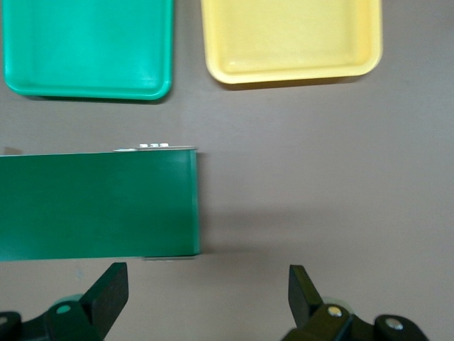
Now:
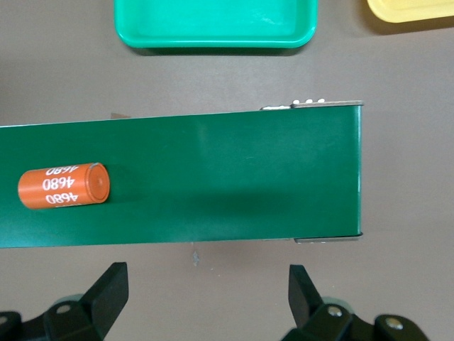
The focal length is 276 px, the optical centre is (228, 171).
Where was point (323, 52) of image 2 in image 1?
[183, 102]
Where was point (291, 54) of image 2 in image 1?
[156, 103]
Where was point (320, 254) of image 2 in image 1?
[186, 269]
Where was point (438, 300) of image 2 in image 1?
[284, 307]
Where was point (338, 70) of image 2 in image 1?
[195, 117]
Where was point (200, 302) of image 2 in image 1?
hidden
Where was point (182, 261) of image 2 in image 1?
[68, 275]
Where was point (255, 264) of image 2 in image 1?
[131, 278]
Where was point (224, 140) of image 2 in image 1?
[84, 175]
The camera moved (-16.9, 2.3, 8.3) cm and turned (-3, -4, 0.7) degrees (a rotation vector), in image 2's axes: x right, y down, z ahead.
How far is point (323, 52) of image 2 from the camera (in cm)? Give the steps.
Match in image 1: (183, 102)
Lens distortion: small
With the camera's turn undone = (183, 102) rotated by (3, 4, -0.7) degrees = (201, 88)
Parallax in x = 201 - 323 = -122 px
Pixels from centre = 201 - 228 = -27 px
Depth = (focal length · move right - pixels from centre · move ahead) / parallax = (276 · (-16.9) - (-27) · 8.3) / (-122) = (-4664.4 - (-224.1)) / (-122) = -4440.3 / (-122) = 36.4 cm
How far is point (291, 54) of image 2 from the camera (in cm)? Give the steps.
Match in image 1: (156, 103)
Lens distortion: small
With the camera's turn undone = (156, 103) rotated by (3, 4, -0.7) degrees = (174, 89)
Parallax in x = 174 - 291 = -117 px
Pixels from centre = 174 - 228 = -54 px
Depth = (focal length · move right - pixels from centre · move ahead) / parallax = (276 · (-16.9) - (-54) · 8.3) / (-117) = (-4664.4 - (-448.2)) / (-117) = -4216.2 / (-117) = 36.0 cm
